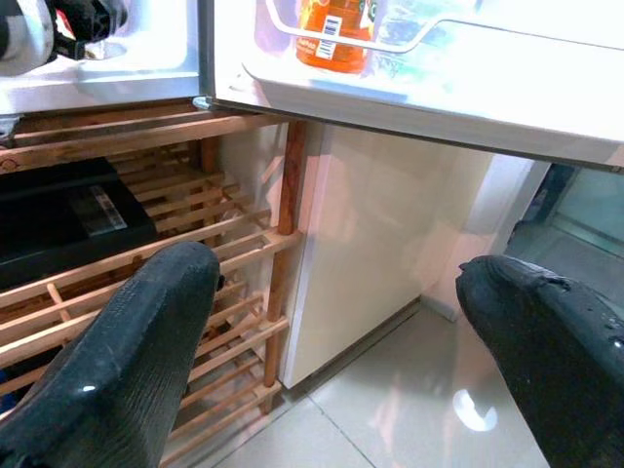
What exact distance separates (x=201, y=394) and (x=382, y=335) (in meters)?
0.461

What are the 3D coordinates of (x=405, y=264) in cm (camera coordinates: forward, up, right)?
(86.8, -7.2, 20.8)

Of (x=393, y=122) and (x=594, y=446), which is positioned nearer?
(x=594, y=446)

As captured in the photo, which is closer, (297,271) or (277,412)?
(297,271)

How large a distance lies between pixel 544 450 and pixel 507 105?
282mm

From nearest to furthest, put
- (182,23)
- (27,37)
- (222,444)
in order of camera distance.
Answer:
(27,37) < (182,23) < (222,444)

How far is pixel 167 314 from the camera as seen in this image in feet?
0.233

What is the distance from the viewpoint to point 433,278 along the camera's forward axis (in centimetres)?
102.5

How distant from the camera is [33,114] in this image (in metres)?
0.340

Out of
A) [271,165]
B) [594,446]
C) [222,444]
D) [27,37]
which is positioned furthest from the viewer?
[222,444]

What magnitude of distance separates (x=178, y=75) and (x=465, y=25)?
27.3cm

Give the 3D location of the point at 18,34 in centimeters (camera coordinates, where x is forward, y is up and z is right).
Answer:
(27.8, 14.0, -20.6)

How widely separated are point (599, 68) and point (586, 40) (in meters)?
0.024

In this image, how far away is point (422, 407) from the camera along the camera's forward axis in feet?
2.897

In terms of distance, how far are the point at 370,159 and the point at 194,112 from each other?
267mm

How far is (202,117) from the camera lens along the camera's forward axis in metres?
0.394

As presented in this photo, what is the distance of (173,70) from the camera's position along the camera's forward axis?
39.5cm

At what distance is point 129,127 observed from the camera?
0.356 m

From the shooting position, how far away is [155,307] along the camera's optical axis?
0.223 ft

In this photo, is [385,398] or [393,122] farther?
[385,398]

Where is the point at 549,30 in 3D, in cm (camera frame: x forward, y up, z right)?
(31.5, 16.2, 19.2)

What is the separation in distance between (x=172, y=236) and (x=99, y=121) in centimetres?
26.3

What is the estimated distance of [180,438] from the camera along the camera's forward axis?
75.5cm
